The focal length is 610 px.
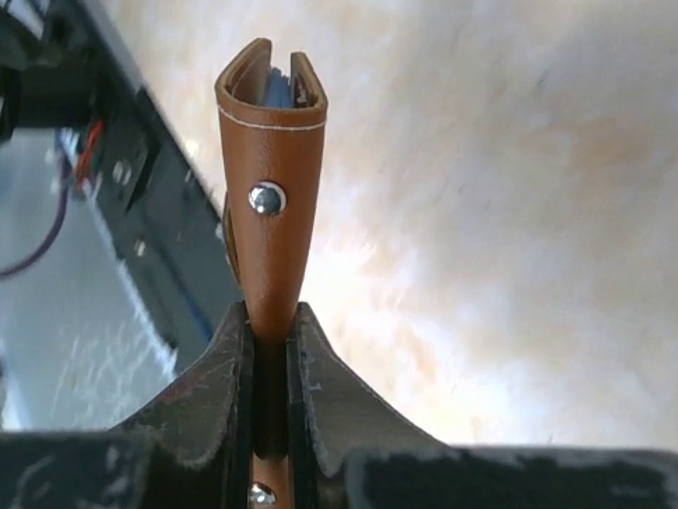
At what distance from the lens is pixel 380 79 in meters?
0.25

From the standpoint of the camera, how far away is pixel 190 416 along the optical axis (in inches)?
3.12

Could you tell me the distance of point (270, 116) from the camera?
0.10 meters

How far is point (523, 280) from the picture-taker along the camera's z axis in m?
0.22

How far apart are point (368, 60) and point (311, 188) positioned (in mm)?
166

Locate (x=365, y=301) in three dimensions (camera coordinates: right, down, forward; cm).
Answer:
(1.1, 2.1, 28.0)

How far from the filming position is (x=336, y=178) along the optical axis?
28.2cm

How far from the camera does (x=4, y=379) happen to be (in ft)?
2.44

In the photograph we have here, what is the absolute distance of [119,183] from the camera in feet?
1.38

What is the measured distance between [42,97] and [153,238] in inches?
4.82

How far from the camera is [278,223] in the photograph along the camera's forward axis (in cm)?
10.8

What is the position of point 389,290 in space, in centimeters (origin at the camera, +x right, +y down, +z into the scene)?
(2.1, 1.5, 26.8)

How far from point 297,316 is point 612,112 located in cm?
12.6

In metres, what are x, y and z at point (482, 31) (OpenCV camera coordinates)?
(0.051, -0.080, 0.218)

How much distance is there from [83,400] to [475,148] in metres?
0.46

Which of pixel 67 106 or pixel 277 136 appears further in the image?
pixel 67 106

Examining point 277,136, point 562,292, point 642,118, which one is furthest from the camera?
point 562,292

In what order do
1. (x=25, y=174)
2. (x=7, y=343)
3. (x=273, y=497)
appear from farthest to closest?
(x=7, y=343)
(x=25, y=174)
(x=273, y=497)

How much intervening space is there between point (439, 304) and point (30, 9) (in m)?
0.49

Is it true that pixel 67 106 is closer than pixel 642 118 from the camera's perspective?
No

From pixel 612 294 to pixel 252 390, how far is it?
0.491 ft

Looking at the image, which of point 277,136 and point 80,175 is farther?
point 80,175

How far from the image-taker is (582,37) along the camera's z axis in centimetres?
19.4
